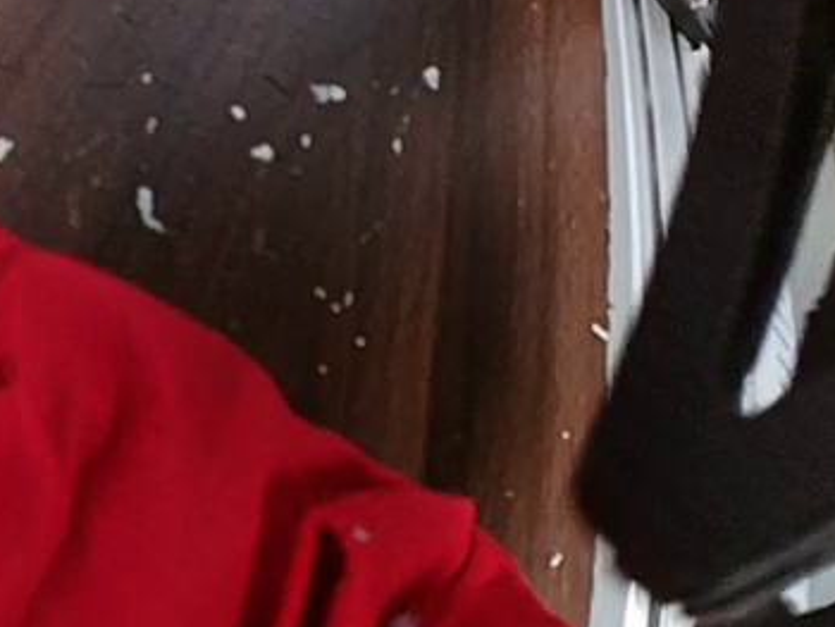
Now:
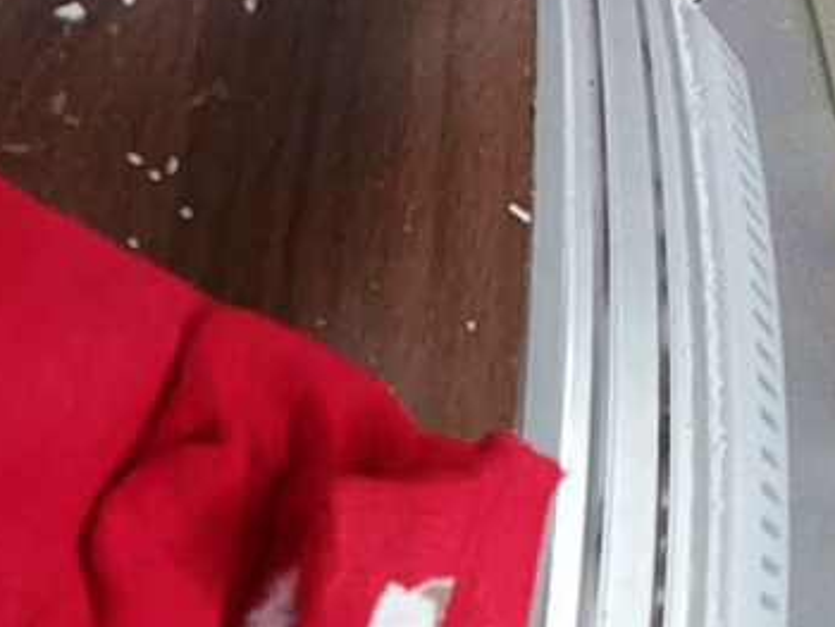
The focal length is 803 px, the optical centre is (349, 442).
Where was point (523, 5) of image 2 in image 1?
[597, 133]
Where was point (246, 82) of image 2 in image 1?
[398, 221]
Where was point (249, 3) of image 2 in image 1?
[396, 145]
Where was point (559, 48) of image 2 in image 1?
[626, 173]
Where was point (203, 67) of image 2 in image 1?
[366, 207]
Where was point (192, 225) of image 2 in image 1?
[364, 353]
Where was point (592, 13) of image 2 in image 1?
[650, 134]
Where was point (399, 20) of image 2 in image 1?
[506, 156]
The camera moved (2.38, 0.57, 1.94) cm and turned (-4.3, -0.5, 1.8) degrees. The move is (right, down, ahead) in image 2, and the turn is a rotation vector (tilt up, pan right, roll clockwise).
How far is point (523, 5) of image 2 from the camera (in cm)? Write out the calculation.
Match in image 1: (597, 133)
Lens distortion: too large to triangulate
Depth ≈ 17.3 cm
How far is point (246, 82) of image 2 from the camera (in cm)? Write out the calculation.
Match in image 1: (398, 221)
Lens distortion: too large to triangulate
Depth ≈ 11.2 cm
